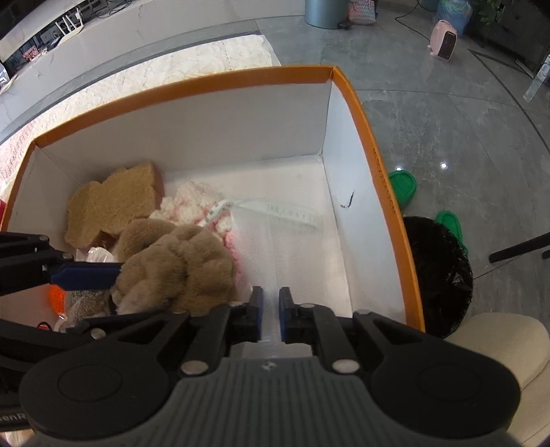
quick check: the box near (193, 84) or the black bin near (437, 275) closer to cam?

The box

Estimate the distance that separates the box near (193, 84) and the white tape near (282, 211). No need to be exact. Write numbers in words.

One hundred thirty-one millimetres

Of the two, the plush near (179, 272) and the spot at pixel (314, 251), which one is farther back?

The spot at pixel (314, 251)

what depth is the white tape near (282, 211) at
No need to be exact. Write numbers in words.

Two hundred twenty-nine millimetres

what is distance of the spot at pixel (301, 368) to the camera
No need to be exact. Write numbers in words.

Fifty-six millimetres

